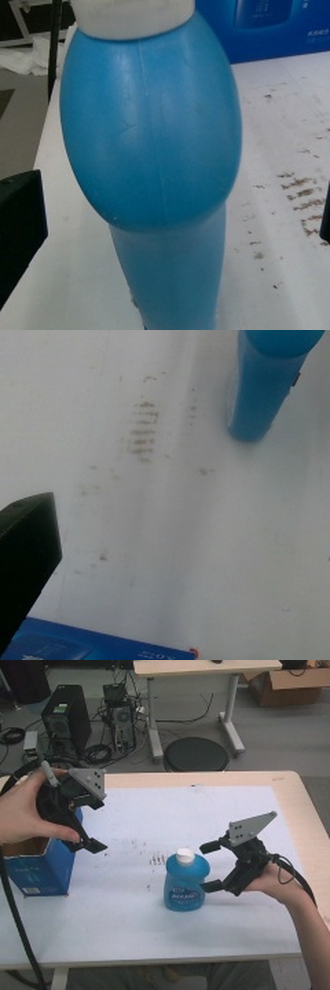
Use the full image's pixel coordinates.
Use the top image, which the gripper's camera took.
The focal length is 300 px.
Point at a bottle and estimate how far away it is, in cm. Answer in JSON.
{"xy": [156, 158], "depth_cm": 7.6}
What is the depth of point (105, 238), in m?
0.235
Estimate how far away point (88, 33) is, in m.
0.076
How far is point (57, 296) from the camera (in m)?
0.208
